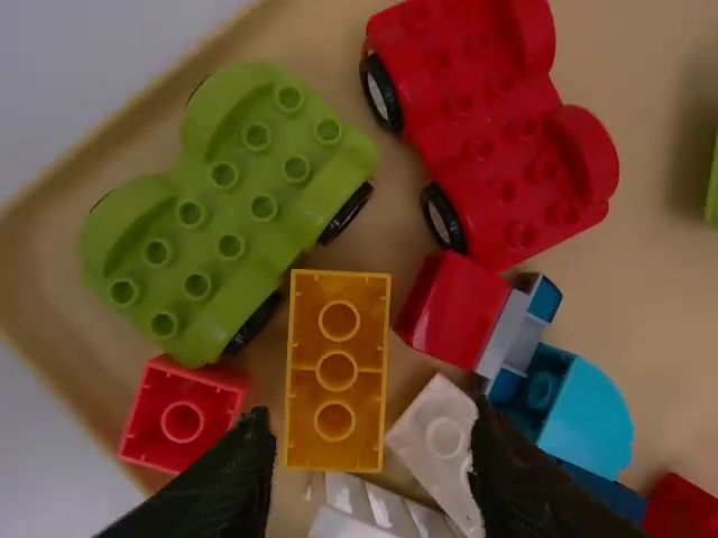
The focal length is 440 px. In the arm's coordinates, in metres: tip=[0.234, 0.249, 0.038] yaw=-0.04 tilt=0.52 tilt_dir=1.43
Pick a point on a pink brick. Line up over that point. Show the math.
Pink brick: at (183, 414)
Spot straight below the gripper: (362, 388)
Gap right in the image ≈ -0.059 m
Gap up in the image ≈ -0.008 m
Image right, in the arm's axes = (cos(yaw), sin(yaw)) = (cos(-0.04), sin(-0.04)) = (0.999, -0.040)
Image up, in the arm's axes = (-sin(yaw), cos(yaw)) = (0.040, 0.999)
Move = gap right * image right + gap up * image up = -0.059 * (0.999, -0.040) + (-0.008) * (0.040, 0.999) = (-0.059, -0.006) m
New position = tip + move = (0.234, 0.249) + (-0.059, -0.006) = (0.175, 0.243) m
Length of the move = sqrt((-0.059)^2 + (-0.006)^2) = 0.059 m
Lined up to begin with (within 0.02 m)? 0.059 >= 0.02, so no
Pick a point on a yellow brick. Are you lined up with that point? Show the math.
Yellow brick: at (338, 370)
Spot straight below the gripper: (362, 388)
Gap right in the image ≈ -0.007 m
Gap up in the image ≈ 0.007 m
Image right, in the arm's axes = (cos(yaw), sin(yaw)) = (cos(-0.04), sin(-0.04)) = (0.999, -0.040)
Image up, in the arm's axes = (-sin(yaw), cos(yaw)) = (0.040, 0.999)
Move = gap right * image right + gap up * image up = -0.007 * (0.999, -0.040) + 0.007 * (0.040, 0.999) = (-0.007, 0.007) m
New position = tip + move = (0.234, 0.249) + (-0.007, 0.007) = (0.227, 0.256) m
Length of the move = sqrt((-0.007)^2 + 0.007^2) = 0.010 m
Lined up (within 0.02 m)? 0.010 < 0.02, so yes
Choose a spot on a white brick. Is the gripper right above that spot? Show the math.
White brick: at (440, 437)
Spot straight below the gripper: (362, 388)
Gap right in the image ≈ 0.027 m
Gap up in the image ≈ -0.017 m
Image right, in the arm's axes = (cos(yaw), sin(yaw)) = (cos(-0.04), sin(-0.04)) = (0.999, -0.040)
Image up, in the arm's axes = (-sin(yaw), cos(yaw)) = (0.040, 0.999)
Move = gap right * image right + gap up * image up = 0.027 * (0.999, -0.040) + (-0.017) * (0.040, 0.999) = (0.026, -0.018) m
New position = tip + move = (0.234, 0.249) + (0.026, -0.018) = (0.260, 0.231) m
Length of the move = sqrt(0.026^2 + (-0.018)^2) = 0.032 m
Lined up (within 0.02 m)? 0.032 >= 0.02, so no
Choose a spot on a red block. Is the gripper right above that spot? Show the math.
Red block: at (456, 308)
Spot straight below the gripper: (362, 388)
Gap right in the image ≈ 0.030 m
Gap up in the image ≈ 0.026 m
Image right, in the arm's axes = (cos(yaw), sin(yaw)) = (cos(-0.04), sin(-0.04)) = (0.999, -0.040)
Image up, in the arm's axes = (-sin(yaw), cos(yaw)) = (0.040, 0.999)
Move = gap right * image right + gap up * image up = 0.030 * (0.999, -0.040) + 0.026 * (0.040, 0.999) = (0.031, 0.025) m
New position = tip + move = (0.234, 0.249) + (0.031, 0.025) = (0.265, 0.274) m
Length of the move = sqrt(0.031^2 + 0.025^2) = 0.040 m
Lined up (within 0.02 m)? 0.040 >= 0.02, so no
